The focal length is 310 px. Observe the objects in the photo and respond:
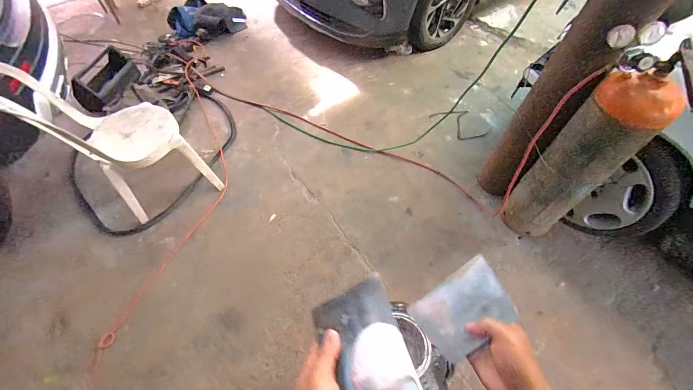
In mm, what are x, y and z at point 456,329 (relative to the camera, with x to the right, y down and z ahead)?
(158, 192, 448)

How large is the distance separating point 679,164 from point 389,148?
1.362 m

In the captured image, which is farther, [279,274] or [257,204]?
[257,204]

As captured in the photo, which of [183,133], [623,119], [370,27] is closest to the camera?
[623,119]

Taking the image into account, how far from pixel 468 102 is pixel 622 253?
134.3 centimetres

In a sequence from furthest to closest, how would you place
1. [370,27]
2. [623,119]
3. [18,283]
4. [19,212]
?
[370,27]
[19,212]
[18,283]
[623,119]

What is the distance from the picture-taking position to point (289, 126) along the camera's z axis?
220.1 cm

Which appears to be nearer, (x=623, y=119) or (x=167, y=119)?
(x=623, y=119)

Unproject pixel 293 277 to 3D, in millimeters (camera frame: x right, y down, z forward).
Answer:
(-270, 415, 1580)

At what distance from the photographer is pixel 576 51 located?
1.220 meters

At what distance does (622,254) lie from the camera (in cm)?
159.3

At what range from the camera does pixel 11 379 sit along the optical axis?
53.13 inches

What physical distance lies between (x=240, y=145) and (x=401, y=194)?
1100mm

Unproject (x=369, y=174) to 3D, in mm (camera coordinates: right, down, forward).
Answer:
(135, -123, 1863)

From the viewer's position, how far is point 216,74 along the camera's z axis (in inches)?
101.47

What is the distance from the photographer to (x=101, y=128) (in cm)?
156.1

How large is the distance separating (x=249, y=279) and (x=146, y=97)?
5.625 feet

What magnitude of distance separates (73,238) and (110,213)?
196mm

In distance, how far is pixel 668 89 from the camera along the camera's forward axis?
103.2 cm

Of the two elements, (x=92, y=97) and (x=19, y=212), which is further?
(x=92, y=97)

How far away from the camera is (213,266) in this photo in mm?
1624

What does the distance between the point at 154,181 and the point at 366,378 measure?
190.8cm

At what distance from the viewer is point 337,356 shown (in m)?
0.352
